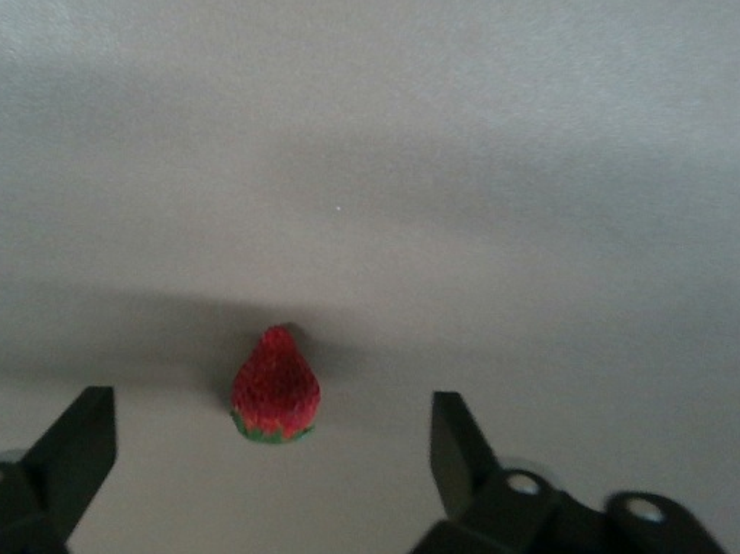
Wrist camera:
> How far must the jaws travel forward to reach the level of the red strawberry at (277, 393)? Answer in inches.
0.8
